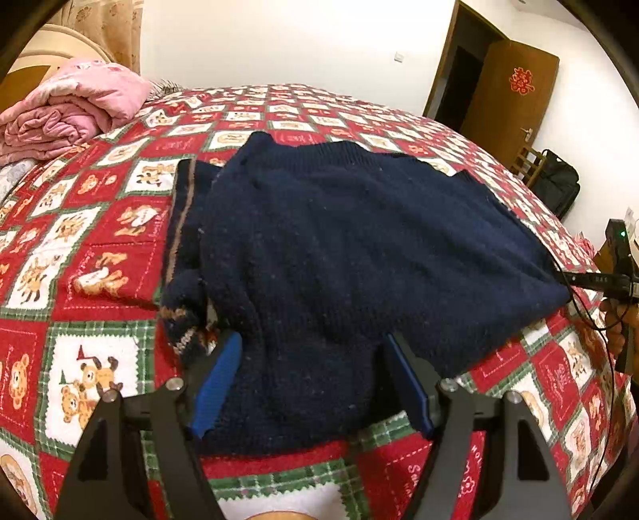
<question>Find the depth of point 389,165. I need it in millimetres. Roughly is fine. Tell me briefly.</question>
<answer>Close to 263 mm.</answer>
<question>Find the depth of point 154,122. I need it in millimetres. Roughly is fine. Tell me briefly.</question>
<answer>Close to 368 mm.</answer>
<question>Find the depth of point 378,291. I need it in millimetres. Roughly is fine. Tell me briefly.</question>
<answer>Close to 128 mm.</answer>
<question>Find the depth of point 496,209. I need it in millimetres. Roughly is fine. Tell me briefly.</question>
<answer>Close to 293 mm.</answer>
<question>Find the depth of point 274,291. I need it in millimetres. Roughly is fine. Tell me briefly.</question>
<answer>Close to 115 mm.</answer>
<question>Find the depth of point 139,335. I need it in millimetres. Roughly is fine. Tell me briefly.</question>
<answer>Close to 112 mm.</answer>
